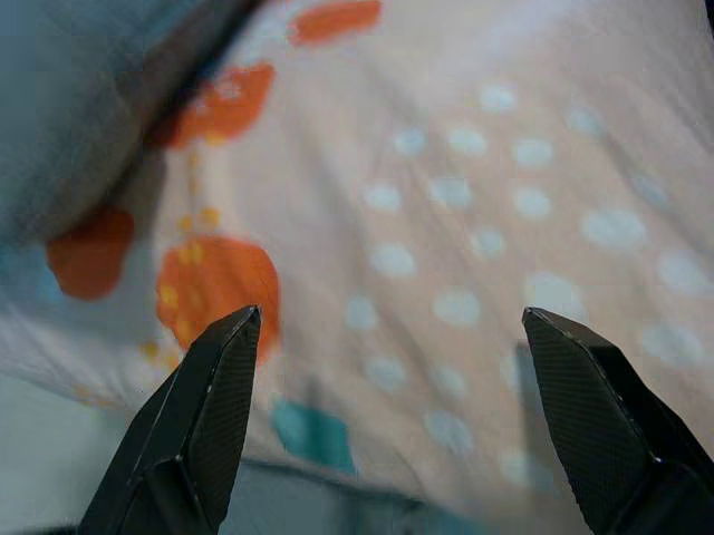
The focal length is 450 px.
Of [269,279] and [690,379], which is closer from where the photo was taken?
[690,379]

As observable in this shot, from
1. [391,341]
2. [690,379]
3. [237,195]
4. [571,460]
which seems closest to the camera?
[571,460]

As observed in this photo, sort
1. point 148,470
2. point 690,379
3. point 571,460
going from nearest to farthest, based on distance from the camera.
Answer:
point 148,470 → point 571,460 → point 690,379

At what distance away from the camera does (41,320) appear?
0.853 feet

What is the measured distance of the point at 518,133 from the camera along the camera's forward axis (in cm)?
16.4

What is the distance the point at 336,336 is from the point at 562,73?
13.3 centimetres

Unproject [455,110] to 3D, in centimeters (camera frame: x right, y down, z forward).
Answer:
(3.9, -5.9, 17.7)

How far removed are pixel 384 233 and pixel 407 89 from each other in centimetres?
6.8

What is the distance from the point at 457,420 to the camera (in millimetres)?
150

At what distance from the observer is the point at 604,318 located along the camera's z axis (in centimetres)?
13.5

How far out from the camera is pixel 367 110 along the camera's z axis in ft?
0.65

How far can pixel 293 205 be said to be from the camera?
19.5 cm

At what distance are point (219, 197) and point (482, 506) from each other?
165 millimetres

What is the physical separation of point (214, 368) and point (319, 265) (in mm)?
102

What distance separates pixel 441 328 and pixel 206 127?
6.55 inches

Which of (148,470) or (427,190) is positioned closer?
(148,470)

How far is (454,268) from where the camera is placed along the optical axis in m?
0.16

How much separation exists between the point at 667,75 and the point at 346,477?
0.19m

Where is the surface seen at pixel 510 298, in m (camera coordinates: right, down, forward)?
(0.050, 0.012, 0.147)

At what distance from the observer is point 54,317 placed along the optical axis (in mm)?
256

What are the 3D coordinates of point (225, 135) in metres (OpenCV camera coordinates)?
(-0.066, -0.064, 0.230)

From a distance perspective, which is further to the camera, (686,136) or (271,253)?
(271,253)

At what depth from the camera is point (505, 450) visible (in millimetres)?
142
